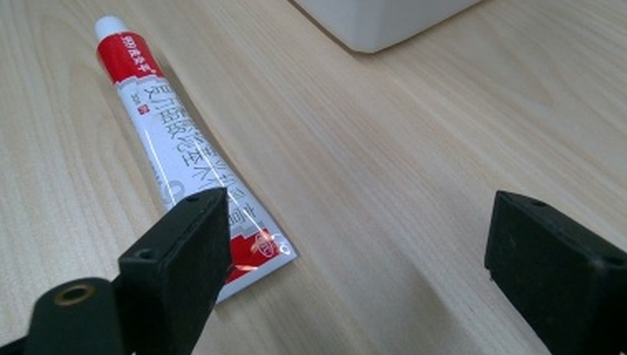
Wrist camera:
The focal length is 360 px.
**From this vantage point, how far off is pixel 367,203? (Unit: centimetres) Format: JSON**
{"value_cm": 13.9}

**From this vantage point, how far off is pixel 531,7? (Unit: centimetres) Format: JSON**
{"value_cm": 20.1}

**From this vantage point, how far off is pixel 380,73? (Unit: centimetres) Format: JSON**
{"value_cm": 17.3}

**From this vantage point, how far off is pixel 609,218? (Unit: centimetres) Format: JSON**
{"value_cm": 13.7}

**From this vantage point, how far off is pixel 299,67? (Unit: centimetres) Format: JSON**
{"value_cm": 17.4}

**From this vantage point, how far off is pixel 372,297? (Unit: centimetres) Format: JSON**
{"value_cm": 12.1}

**What's the range from the camera to pixel 126,201? (Unit: centimetres) Format: JSON**
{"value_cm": 13.7}

